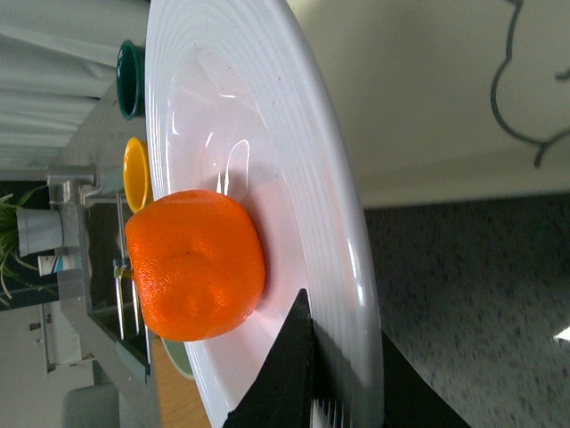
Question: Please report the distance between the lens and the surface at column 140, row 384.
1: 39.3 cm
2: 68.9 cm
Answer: 2

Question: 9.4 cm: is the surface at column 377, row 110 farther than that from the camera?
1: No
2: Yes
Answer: 2

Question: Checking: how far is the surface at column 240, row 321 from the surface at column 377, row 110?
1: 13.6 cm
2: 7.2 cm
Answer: 1

